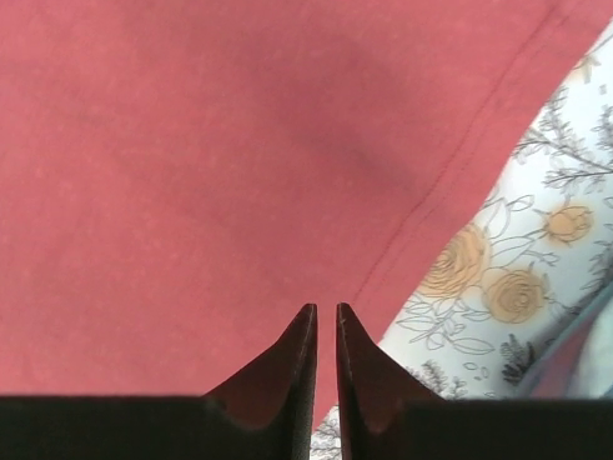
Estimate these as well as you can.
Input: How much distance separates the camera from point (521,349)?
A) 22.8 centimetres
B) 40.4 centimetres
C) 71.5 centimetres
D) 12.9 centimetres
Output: A
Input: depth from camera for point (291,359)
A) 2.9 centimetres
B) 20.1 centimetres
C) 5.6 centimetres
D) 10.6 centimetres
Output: D
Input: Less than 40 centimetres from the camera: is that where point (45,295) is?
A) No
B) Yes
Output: B
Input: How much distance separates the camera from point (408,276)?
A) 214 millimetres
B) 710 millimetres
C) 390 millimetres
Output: A
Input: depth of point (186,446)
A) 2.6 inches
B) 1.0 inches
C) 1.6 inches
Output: C
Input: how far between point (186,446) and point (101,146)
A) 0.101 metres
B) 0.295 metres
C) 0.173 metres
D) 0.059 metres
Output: C
